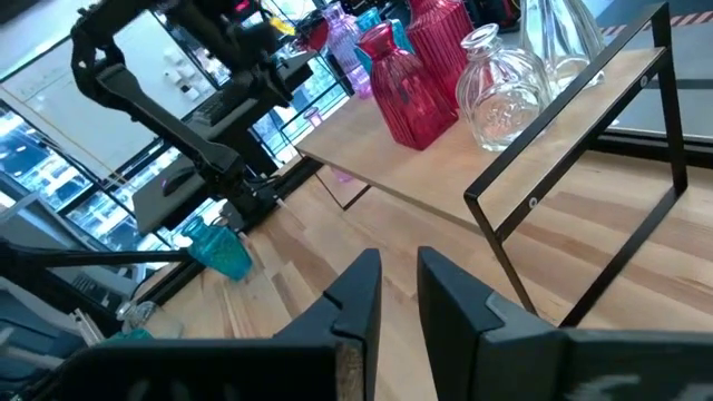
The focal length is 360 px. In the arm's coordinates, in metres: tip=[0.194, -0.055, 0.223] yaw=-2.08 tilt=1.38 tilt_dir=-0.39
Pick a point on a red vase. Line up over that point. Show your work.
Red vase: pixel (414, 106)
Spot straight below the gripper: below the image
Offset right in the image ≈ 0.012 m
Offset up in the image ≈ 0.243 m
Image right, in the arm's axes = (cos(yaw), sin(yaw)) = (cos(-2.08), sin(-2.08)) = (-0.487, -0.873)
Image up, in the arm's axes = (-sin(yaw), cos(yaw)) = (0.873, -0.487)
Move = offset right × image right + offset up × image up = 0.012 × (-0.487, -0.873) + 0.243 × (0.873, -0.487) = (0.206, -0.129) m
Goal = tip + move = (0.194, -0.055) + (0.206, -0.129) = (0.400, -0.184) m
Distance to move = √(0.206² + (-0.129)²) = 0.243 m
Lined up before moving (within 0.02 m)? 0.243 ≥ 0.02, so no
